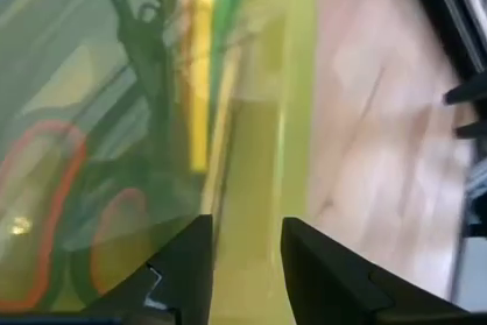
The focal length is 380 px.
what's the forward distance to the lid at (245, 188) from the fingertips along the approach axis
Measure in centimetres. About 7.7 centimetres
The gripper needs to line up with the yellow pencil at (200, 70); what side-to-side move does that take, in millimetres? Left by 16 millimetres
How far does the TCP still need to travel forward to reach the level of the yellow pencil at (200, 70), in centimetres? About 8.9 centimetres
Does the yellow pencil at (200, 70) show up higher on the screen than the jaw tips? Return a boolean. True
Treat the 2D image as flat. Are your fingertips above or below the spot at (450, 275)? Above
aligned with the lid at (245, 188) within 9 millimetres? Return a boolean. False
